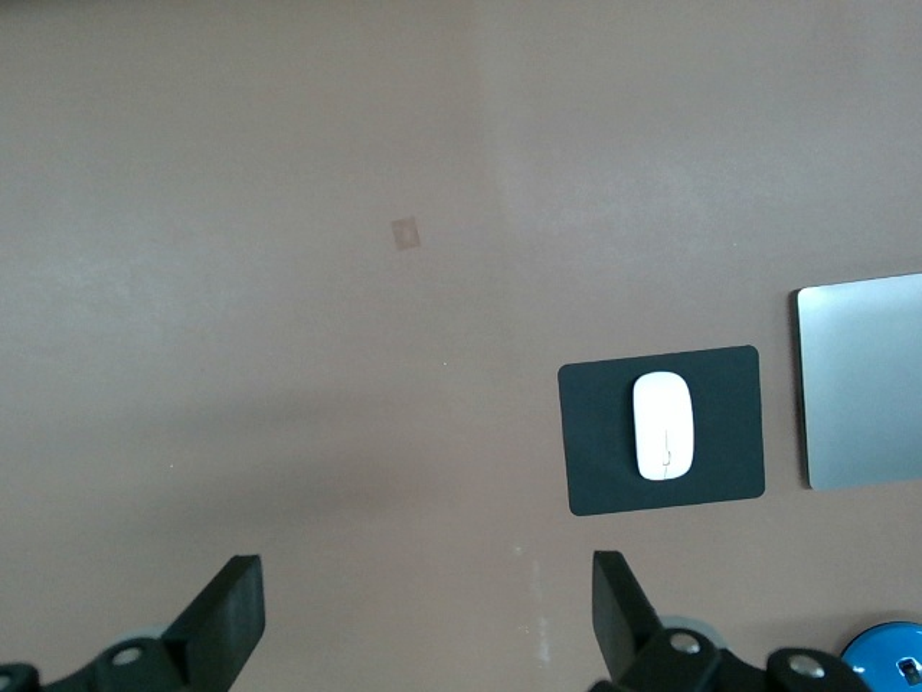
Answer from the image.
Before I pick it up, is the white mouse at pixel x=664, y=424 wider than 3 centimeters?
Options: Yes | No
Yes

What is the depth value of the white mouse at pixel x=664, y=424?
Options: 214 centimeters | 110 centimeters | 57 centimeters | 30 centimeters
57 centimeters

